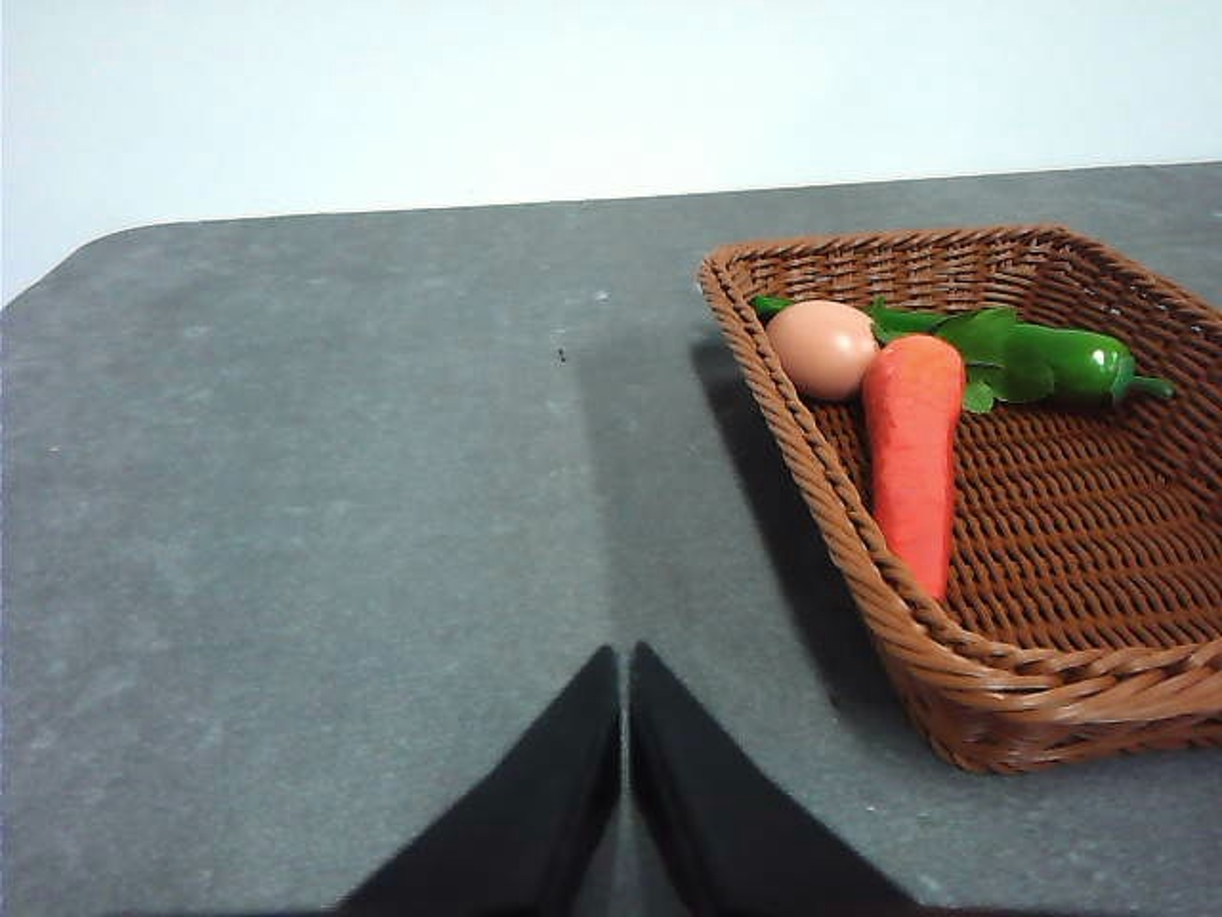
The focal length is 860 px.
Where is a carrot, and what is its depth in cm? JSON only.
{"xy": [915, 461], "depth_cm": 30.4}
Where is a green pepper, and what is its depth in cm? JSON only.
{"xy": [1041, 362], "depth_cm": 37.0}
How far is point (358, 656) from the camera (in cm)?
29.2
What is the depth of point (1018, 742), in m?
0.22
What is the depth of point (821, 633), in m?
0.29
